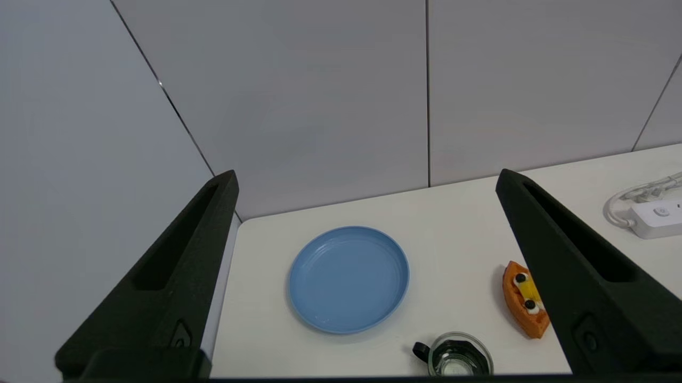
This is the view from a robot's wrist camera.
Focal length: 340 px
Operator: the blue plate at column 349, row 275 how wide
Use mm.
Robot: Around 198 millimetres, I'd say.
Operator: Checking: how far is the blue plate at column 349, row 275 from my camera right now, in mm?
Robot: Close to 581 millimetres.
